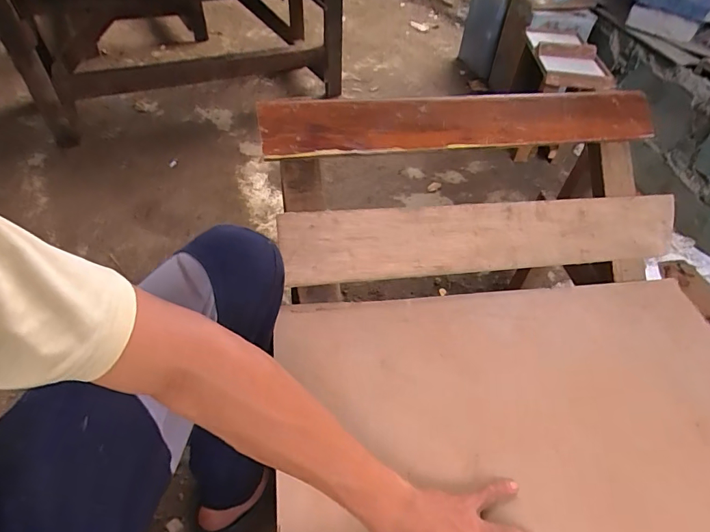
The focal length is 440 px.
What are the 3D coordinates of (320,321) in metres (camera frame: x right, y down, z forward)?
(-0.046, 0.074, 0.594)

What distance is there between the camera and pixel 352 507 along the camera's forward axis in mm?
388

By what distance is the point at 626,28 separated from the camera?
146.5cm

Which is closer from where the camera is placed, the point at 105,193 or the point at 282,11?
the point at 105,193

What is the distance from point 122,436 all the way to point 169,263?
0.551ft

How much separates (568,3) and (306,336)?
1.623m

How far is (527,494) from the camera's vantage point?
490 mm

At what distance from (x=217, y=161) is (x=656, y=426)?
1218mm

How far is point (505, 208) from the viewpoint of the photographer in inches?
25.54

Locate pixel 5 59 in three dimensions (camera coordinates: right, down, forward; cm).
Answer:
(-126.8, -75.2, 162.7)

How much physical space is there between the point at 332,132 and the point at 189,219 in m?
0.688

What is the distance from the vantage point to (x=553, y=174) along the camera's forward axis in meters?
1.440

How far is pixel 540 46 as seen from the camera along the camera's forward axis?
1.369 meters

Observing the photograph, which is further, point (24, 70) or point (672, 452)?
point (24, 70)

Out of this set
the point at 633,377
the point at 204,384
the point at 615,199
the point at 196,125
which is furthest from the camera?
the point at 196,125

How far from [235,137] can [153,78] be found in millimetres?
276

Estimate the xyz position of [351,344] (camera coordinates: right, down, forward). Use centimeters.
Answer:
(-0.4, 10.3, 58.0)

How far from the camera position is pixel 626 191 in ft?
2.351

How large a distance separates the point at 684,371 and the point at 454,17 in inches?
84.27

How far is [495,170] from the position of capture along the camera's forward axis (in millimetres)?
1419

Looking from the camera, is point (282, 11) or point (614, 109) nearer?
point (614, 109)

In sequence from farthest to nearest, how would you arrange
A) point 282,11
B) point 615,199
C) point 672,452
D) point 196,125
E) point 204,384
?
point 282,11 → point 196,125 → point 615,199 → point 672,452 → point 204,384

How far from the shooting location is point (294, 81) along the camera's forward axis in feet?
5.448
